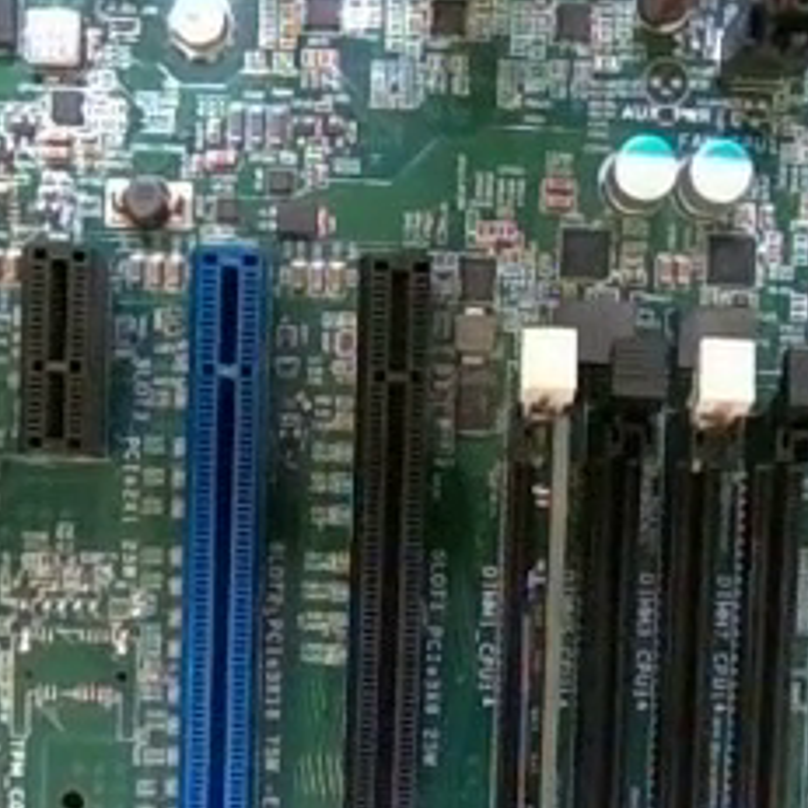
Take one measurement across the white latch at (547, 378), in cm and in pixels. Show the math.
Actual span ≈ 1.1 cm
Opposite edges: (547, 327), (547, 417)
Span in pixels = 417 - 327 = 90 px
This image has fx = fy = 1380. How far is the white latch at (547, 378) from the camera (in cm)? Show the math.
Depth = focal length * actual span / span in pixels = 1380 * 1.1 / 90 = 16.9 cm
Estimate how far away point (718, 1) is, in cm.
17.4
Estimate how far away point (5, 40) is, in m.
0.170
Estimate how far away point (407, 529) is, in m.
0.169
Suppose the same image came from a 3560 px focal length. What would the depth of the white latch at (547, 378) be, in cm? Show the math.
Depth = focal length * actual span / span in pixels = 3560 * 1.1 / 90 = 43.5 cm
